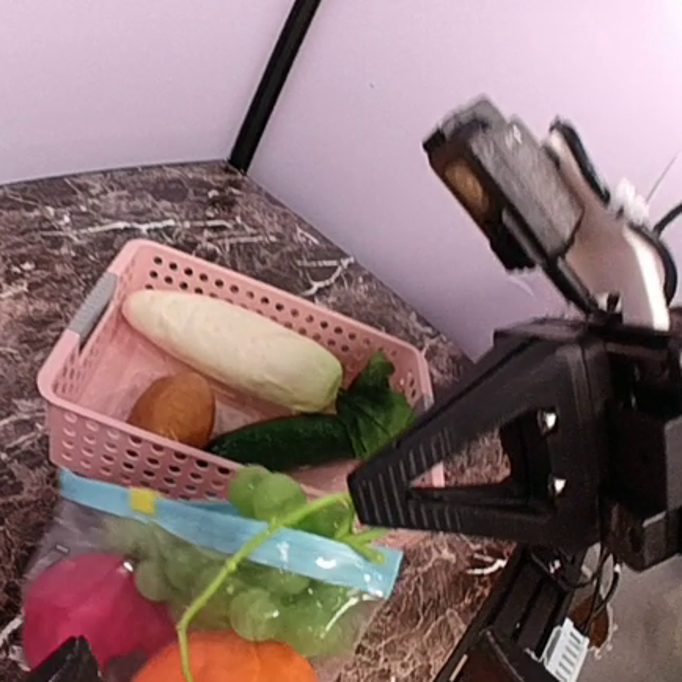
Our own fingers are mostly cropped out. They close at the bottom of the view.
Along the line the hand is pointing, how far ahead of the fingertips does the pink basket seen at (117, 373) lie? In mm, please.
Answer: Roughly 352 millimeters.
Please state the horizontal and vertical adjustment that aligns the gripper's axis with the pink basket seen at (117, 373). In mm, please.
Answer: Left 138 millimeters, down 91 millimeters.
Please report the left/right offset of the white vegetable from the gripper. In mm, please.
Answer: Left 40 millimeters.
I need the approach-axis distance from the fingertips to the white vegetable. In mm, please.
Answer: Roughly 347 millimeters.
